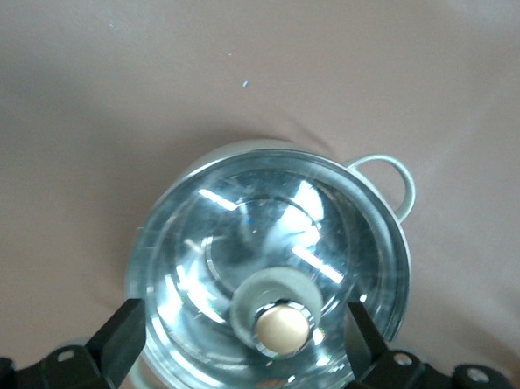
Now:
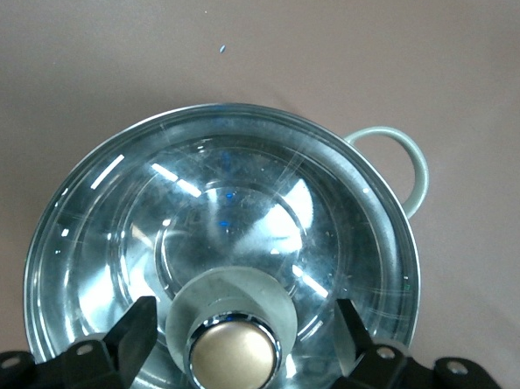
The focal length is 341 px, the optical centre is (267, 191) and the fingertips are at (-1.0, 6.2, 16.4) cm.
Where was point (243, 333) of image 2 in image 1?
[287, 313]
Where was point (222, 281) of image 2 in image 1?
[269, 278]
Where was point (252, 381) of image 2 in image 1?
[296, 344]
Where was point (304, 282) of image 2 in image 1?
[324, 275]
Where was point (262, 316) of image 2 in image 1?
[298, 300]
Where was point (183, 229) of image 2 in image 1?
[223, 235]
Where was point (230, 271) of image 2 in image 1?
[274, 270]
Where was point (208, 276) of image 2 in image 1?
[258, 276]
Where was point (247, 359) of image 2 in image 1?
[291, 330]
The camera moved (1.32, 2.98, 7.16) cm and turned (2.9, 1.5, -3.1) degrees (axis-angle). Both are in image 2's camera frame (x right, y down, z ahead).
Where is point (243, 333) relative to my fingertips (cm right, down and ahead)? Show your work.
In image 1: (287, 313)
Lens distortion: small
Corrected for the turn = (287, 313) rotated by (-2.9, -1.5, 3.1) degrees = (271, 333)
Shift in x = 271 - 243 = 28 px
Pixels from centre = 271 - 267 = 4 px
Depth = (focal length · move right - pixels from centre · move ahead) / shift = (341 · 1.32 - 4 · 7.16) / 28 = (450.12 - 28.64) / 28 = 421.48 / 28 = 15.1 cm
Right of the camera = (x - centre x) · depth / focal length = (243 - 267) · 15.1 / 341 = -1.1 cm
Down from the camera = (y - centre y) · depth / focal length = (333 - 191) · 15.1 / 341 = 6.3 cm
Offset = (right, down, depth) - fingertips = (-1.1, 6.3, 15.1) - (-1.0, 6.2, 16.4) = (-0.1, 0.1, -1.3) cm
Is that point where the fingertips would close? yes
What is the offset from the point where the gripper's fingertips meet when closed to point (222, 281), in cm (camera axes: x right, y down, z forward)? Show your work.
In image 1: (269, 278)
Lens distortion: small
Corrected for the turn = (269, 278) rotated by (-2.9, -1.5, 3.1) degrees = (255, 296)
Shift in x = 255 - 222 = 33 px
Pixels from centre = 255 - 267 = -12 px
Depth = (focal length · move right - pixels from centre · move ahead) / shift = (341 · 1.32 - (-12) · 7.16) / 33 = (450.12 - (-85.92)) / 33 = 536.04 / 33 = 16.2 cm
Right of the camera = (x - centre x) · depth / focal length = (222 - 267) · 16.2 / 341 = -2.1 cm
Down from the camera = (y - centre y) · depth / focal length = (281 - 191) · 16.2 / 341 = 4.3 cm
Offset = (right, down, depth) - fingertips = (-2.1, 4.3, 16.2) - (-1.0, 6.2, 16.4) = (-1.1, -1.9, -0.2) cm
Is that point where the fingertips would close? no
